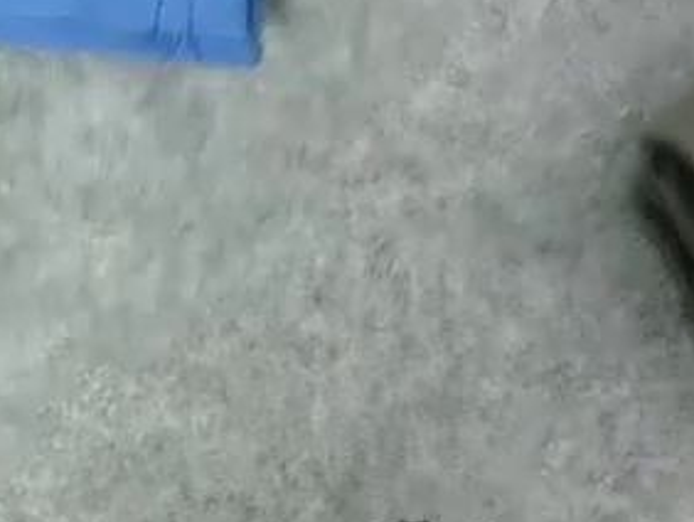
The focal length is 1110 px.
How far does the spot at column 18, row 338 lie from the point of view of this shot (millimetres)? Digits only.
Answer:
256
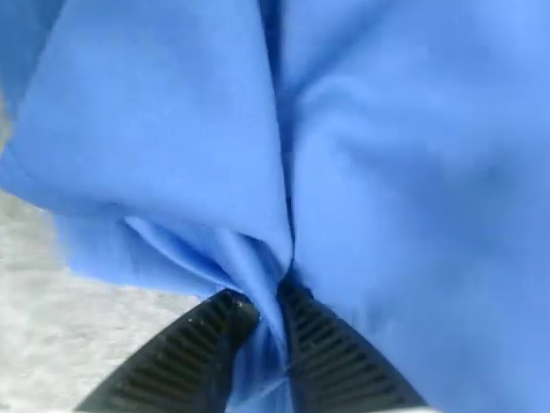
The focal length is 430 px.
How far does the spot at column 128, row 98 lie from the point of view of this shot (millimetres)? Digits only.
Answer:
112
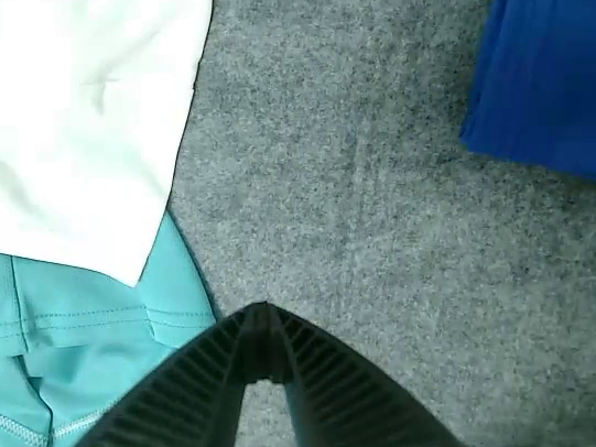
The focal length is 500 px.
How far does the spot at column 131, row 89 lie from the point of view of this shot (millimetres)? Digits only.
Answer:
235
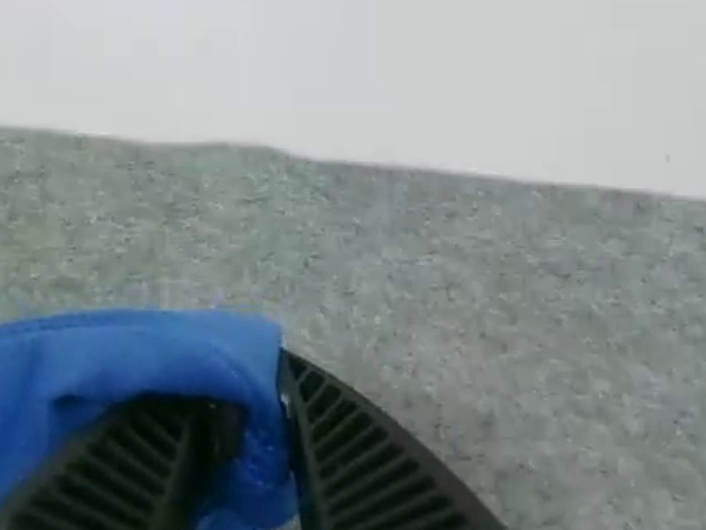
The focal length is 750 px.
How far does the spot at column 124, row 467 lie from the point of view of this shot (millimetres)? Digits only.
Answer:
98
